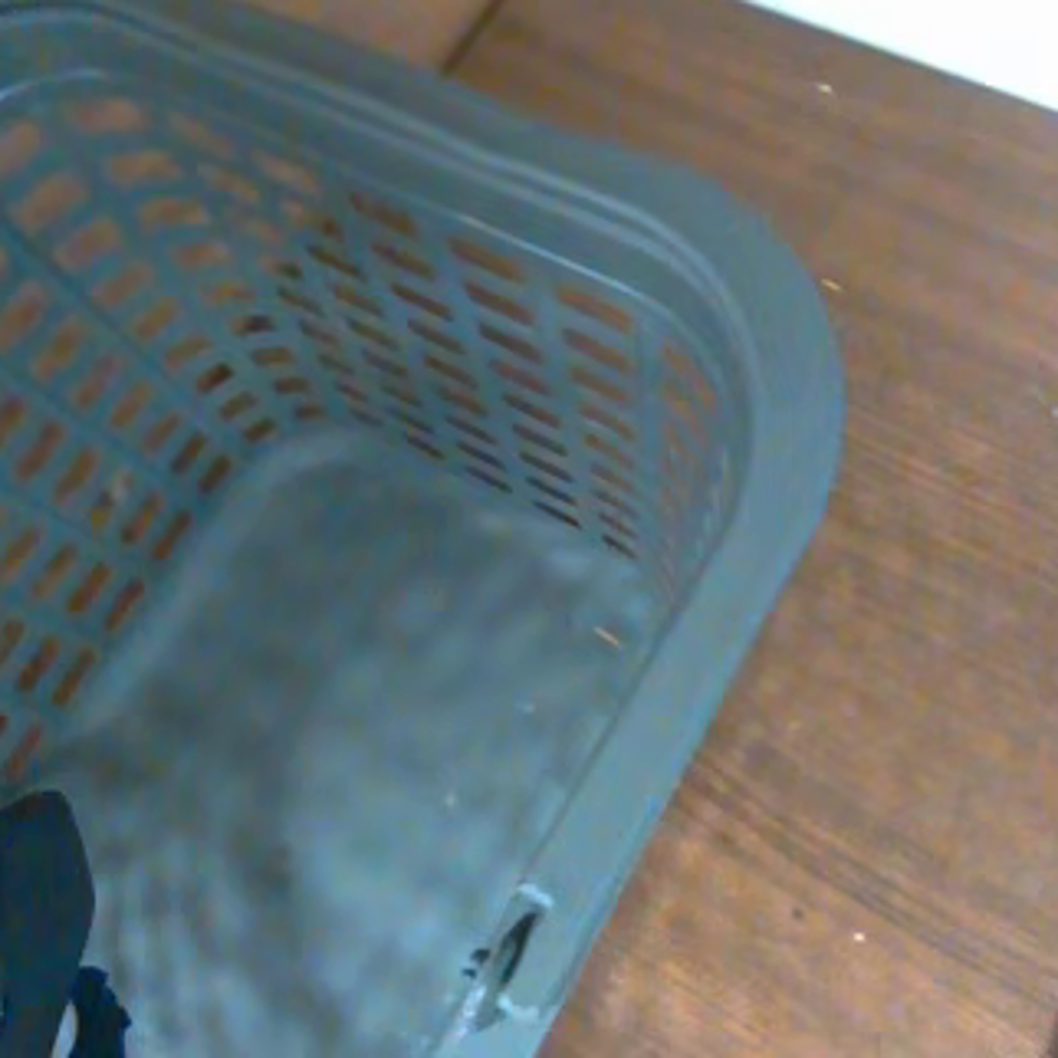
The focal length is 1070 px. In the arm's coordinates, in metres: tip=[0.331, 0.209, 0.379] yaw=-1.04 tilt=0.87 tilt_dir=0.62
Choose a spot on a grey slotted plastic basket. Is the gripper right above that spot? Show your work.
Grey slotted plastic basket: pixel (205, 415)
Spot straight below the gripper: (715, 909)
Gap right in the image: about -0.220 m
Gap up in the image: about 0.204 m
Image right, in the arm's axes = (cos(yaw), sin(yaw)) = (cos(-1.04), sin(-1.04)) = (0.506, -0.862)
Image up, in the arm's axes = (-sin(yaw), cos(yaw)) = (0.862, 0.506)
Move = gap right * image right + gap up * image up = -0.220 * (0.506, -0.862) + 0.204 * (0.862, 0.506) = (0.065, 0.293) m
Goal = tip + move = (0.331, 0.209) + (0.065, 0.293) = (0.396, 0.502) m
Length of the move = sqrt(0.065^2 + 0.293^2) = 0.300 m
Lined up (within 0.02 m)? 0.300 >= 0.02, so no
